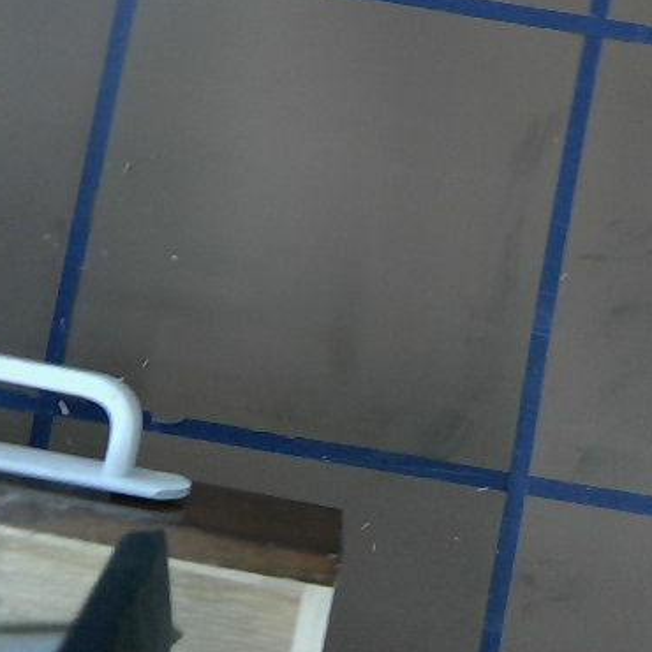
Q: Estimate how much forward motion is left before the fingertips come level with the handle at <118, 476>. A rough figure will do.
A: Approximately 0.10 m.
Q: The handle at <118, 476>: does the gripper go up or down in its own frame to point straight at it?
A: Down.
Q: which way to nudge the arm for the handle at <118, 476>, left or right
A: Left!
